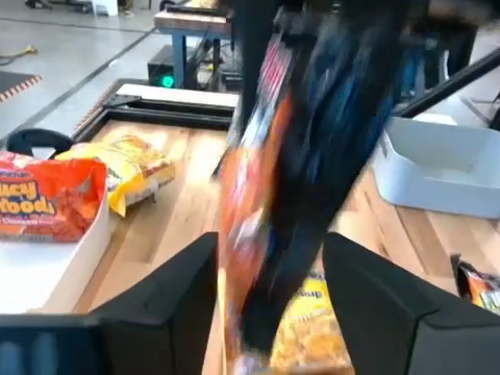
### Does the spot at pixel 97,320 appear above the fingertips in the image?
no

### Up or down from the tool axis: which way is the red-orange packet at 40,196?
down

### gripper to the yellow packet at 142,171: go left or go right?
left

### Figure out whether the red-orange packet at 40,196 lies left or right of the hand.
left

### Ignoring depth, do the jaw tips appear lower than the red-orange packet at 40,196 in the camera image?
yes

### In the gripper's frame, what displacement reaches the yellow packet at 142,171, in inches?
left: 5.4, down: 2.6 and forward: 12.0

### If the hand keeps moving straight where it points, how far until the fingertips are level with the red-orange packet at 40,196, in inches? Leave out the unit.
8.7

